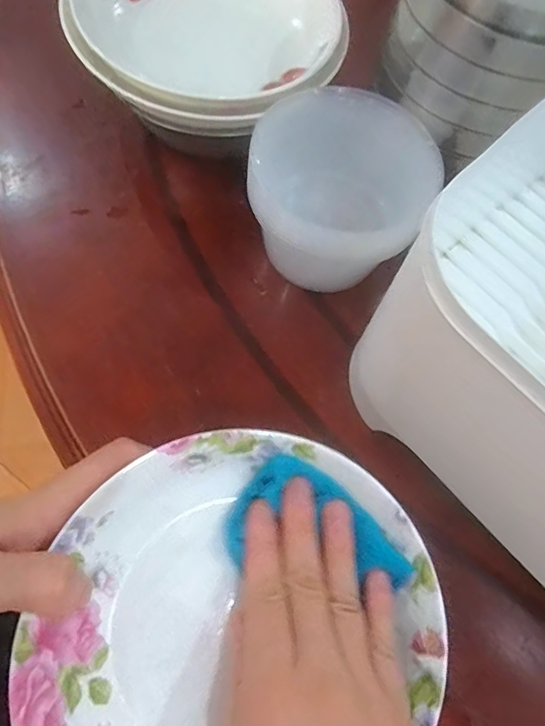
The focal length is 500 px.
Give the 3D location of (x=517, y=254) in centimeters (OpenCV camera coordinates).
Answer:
(17.6, -7.8, 35.8)

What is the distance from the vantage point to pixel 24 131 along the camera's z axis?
1.286 ft

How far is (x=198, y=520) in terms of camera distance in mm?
239

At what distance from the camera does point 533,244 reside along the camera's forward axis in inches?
14.32

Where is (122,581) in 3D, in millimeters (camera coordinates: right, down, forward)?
(-69, 101, 231)

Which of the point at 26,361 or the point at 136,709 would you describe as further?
the point at 26,361

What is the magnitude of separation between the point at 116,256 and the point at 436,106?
0.24 meters

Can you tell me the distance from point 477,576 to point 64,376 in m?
0.28

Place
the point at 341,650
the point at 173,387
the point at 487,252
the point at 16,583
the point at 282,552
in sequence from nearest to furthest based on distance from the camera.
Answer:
the point at 16,583 < the point at 341,650 < the point at 282,552 < the point at 173,387 < the point at 487,252

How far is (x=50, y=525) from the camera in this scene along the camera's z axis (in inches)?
8.09

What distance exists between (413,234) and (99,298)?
0.716 ft

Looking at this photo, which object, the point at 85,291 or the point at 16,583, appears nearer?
the point at 16,583

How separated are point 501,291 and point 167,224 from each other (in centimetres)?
24.4

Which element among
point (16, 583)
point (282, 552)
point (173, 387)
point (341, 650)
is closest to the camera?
point (16, 583)

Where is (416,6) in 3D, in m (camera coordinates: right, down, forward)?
(0.087, -0.215, 0.301)

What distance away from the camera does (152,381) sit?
31.8 cm

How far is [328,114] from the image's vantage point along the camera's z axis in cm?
31.7

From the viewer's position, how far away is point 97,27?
13.43 inches

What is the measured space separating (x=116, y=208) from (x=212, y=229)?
74mm

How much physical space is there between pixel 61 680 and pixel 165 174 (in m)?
0.33

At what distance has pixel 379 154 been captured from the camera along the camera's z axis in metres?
0.33

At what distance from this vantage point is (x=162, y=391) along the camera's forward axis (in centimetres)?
31.8

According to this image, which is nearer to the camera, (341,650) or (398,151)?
(341,650)
